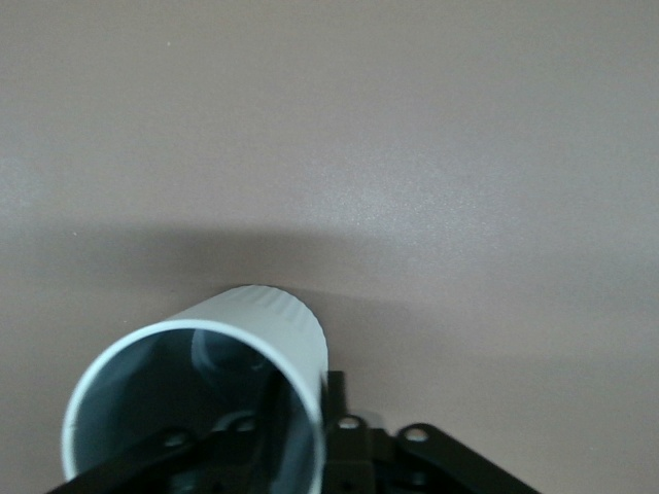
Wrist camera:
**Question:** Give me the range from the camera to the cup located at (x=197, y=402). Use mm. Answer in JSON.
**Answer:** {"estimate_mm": 201}

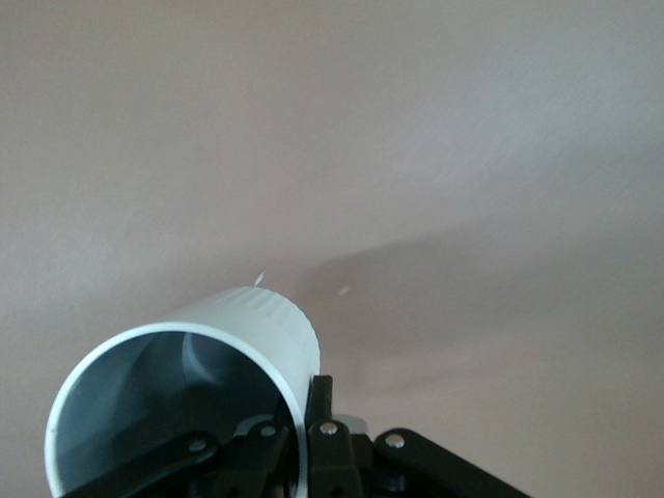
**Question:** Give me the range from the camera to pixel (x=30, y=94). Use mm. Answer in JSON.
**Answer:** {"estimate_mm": 288}

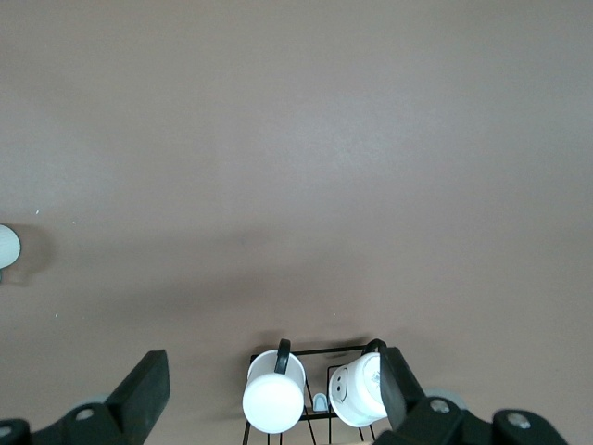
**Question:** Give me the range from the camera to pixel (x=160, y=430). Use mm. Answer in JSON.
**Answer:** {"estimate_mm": 665}

